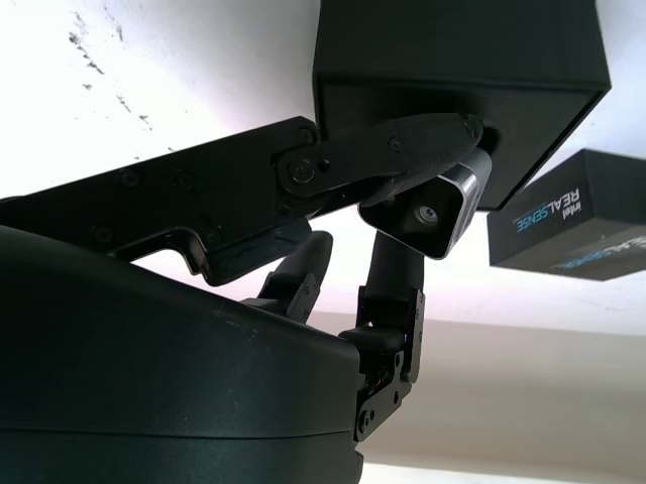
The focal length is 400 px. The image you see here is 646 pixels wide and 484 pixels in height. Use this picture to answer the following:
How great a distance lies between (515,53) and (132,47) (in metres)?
0.148

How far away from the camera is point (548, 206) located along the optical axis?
22.9 centimetres

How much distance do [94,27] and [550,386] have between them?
944mm

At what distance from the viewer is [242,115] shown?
19.6 centimetres

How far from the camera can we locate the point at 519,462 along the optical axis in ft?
2.633

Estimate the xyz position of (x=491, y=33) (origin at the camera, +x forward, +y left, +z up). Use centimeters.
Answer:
(13.1, -5.3, 7.0)

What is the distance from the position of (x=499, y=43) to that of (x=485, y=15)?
0.51 inches

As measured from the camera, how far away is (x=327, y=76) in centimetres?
12.4

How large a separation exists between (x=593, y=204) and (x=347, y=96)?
148 mm

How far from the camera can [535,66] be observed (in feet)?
0.414

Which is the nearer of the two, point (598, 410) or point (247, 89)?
point (247, 89)

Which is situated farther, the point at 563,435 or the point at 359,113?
the point at 563,435

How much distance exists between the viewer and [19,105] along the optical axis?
0.673 ft

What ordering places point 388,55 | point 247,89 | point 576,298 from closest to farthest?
point 388,55 → point 247,89 → point 576,298

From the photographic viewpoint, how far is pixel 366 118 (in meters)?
0.140

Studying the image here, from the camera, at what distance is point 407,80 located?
124 millimetres

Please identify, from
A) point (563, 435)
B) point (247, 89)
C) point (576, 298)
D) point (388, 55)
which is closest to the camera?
point (388, 55)

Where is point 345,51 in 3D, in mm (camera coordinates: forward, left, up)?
(126, -5, 61)

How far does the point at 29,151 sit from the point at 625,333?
0.943 m

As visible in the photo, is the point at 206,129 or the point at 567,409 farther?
the point at 567,409

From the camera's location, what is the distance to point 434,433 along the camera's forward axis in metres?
0.815

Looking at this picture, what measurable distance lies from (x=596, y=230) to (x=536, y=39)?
0.125 metres

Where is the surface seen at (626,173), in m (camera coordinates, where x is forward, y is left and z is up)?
(0.207, -0.156, 0.037)
